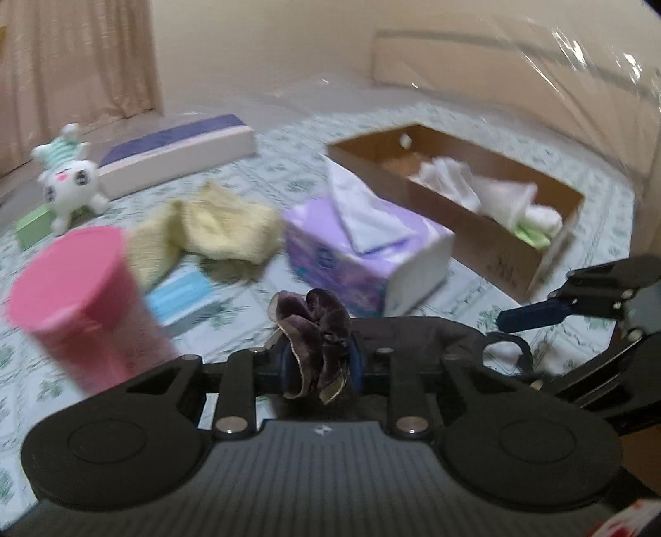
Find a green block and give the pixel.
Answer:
(33, 225)

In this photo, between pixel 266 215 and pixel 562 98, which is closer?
pixel 266 215

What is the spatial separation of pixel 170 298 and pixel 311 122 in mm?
646

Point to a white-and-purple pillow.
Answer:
(178, 153)

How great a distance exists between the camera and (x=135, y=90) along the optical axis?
1.439 m

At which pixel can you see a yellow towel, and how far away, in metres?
(223,231), 0.310 metres

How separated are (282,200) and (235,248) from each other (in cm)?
16.7

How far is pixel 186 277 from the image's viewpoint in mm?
317

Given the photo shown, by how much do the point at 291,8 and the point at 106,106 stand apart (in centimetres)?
129.7

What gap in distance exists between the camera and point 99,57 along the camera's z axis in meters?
1.210

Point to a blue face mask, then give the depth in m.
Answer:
(182,298), 0.292 m

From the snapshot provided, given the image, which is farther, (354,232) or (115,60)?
(115,60)

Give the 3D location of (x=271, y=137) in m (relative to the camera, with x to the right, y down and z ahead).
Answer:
(-0.123, -0.296, 0.684)

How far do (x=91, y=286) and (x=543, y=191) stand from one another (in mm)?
518

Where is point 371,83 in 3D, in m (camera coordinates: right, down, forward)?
(0.266, -0.983, 1.483)

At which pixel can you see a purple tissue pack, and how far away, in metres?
(364, 256), 0.228 metres

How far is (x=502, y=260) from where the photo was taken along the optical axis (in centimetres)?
26.3

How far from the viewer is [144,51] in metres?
1.291

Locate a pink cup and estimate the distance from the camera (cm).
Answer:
(79, 298), 11.0 cm

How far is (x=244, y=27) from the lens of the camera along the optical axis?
42.94 inches

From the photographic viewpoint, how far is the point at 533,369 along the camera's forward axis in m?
0.204

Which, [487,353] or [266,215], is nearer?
[487,353]

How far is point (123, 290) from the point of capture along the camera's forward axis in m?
0.140
